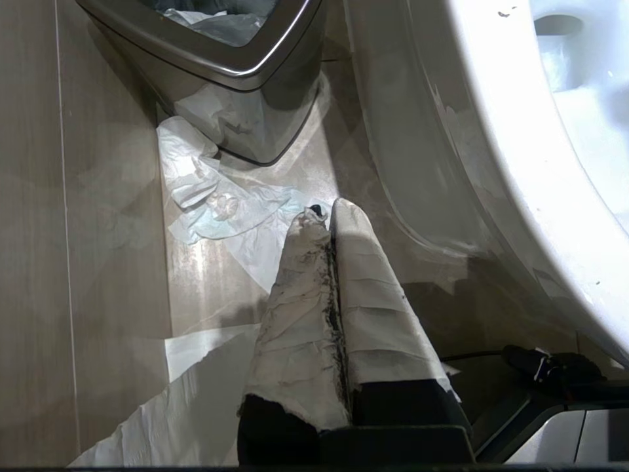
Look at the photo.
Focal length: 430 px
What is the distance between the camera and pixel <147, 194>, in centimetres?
Depth: 63.8 cm.
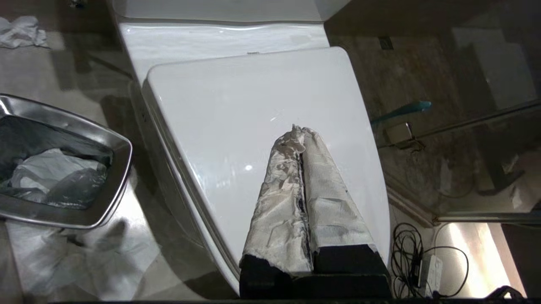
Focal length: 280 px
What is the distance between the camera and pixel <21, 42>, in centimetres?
Depth: 75.1 cm.
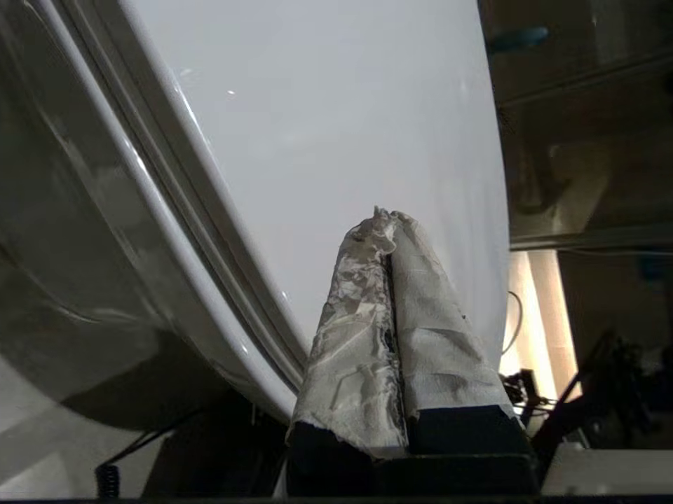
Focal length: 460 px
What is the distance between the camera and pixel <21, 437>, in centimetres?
Depth: 52.7 cm.
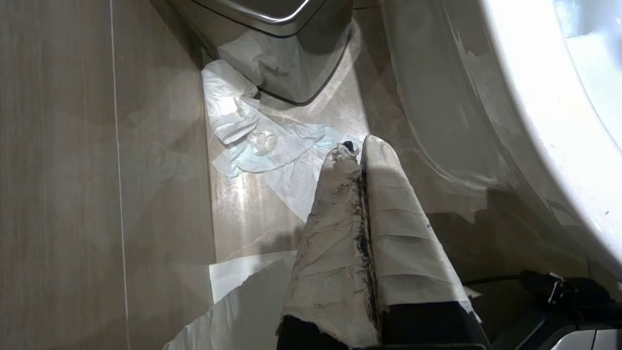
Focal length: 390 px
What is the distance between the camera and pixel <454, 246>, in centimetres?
Depth: 69.7 cm.
